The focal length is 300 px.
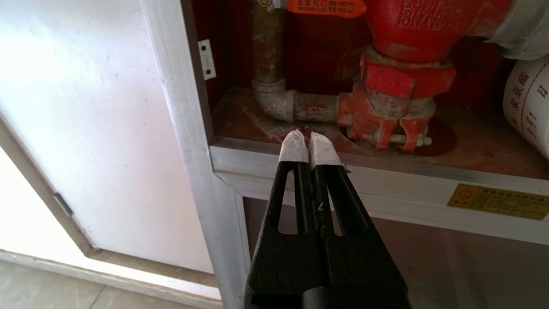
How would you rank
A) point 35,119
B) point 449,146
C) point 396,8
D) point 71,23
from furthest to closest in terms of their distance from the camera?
point 35,119, point 71,23, point 449,146, point 396,8

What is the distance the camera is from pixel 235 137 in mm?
348

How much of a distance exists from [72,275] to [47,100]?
2.829 ft

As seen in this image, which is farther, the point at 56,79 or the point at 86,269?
the point at 86,269

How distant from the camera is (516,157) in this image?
31.0 centimetres

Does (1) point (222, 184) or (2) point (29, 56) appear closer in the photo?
(1) point (222, 184)

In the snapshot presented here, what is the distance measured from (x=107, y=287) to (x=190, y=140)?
1.15m

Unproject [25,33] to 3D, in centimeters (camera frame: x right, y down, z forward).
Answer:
(-46.2, -22.4, 56.3)

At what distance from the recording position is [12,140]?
0.78 m

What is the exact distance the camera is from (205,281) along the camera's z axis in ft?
3.29

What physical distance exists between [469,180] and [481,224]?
0.211ft

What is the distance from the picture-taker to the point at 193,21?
263mm

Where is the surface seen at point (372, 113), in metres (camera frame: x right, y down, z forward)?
(0.105, -0.044, 0.318)

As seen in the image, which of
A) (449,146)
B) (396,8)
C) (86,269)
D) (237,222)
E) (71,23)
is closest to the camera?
(396,8)

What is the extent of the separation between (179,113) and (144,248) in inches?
33.40

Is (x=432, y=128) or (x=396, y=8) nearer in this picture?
(x=396, y=8)

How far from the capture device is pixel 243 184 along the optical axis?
35.7cm

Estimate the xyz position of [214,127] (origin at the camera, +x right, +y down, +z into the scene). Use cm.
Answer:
(-7.2, -3.2, 36.3)

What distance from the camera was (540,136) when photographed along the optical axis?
0.28 meters

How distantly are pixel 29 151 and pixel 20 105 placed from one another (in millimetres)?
170

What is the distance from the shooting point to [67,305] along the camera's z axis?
1134 millimetres

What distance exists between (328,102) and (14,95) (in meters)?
0.73

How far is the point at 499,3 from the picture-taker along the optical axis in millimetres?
232
